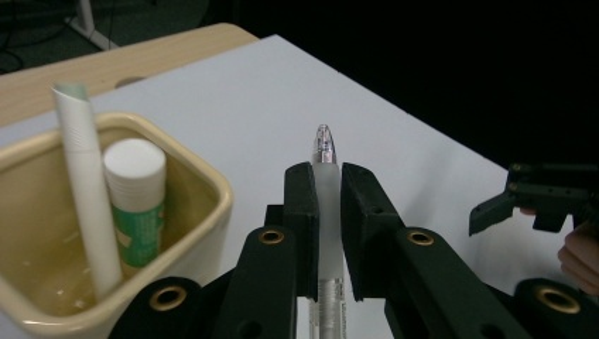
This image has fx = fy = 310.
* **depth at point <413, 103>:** 1176mm
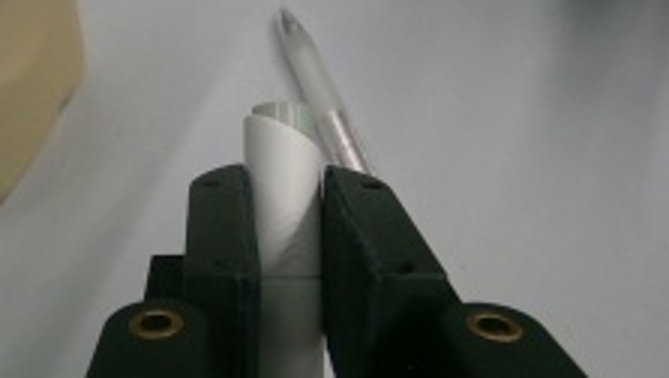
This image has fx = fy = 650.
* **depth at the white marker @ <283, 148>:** 91mm
